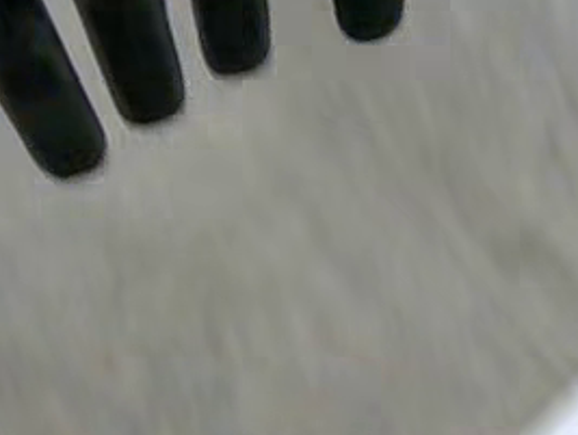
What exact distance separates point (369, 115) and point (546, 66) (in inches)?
5.41

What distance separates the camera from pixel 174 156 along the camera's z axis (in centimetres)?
55.0

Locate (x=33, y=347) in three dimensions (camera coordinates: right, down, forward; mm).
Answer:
(-152, 79, 521)

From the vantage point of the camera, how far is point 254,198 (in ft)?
1.822

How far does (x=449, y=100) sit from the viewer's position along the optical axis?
0.587m

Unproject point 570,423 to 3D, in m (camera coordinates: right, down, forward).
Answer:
(0.184, 0.134, 0.530)

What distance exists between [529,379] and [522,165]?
15.0cm

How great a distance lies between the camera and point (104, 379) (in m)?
0.526

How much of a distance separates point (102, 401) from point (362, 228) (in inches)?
7.79

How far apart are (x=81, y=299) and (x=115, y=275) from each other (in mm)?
25

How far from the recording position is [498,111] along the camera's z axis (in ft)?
1.944

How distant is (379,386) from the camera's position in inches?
21.81

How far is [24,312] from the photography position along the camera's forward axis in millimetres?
523

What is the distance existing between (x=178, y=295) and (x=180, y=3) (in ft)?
0.600

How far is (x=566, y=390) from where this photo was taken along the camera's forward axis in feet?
1.889

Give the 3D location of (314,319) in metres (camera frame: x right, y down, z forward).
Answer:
(0.017, 0.067, 0.552)

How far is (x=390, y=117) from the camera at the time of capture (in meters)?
0.578

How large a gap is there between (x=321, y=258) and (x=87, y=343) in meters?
0.155
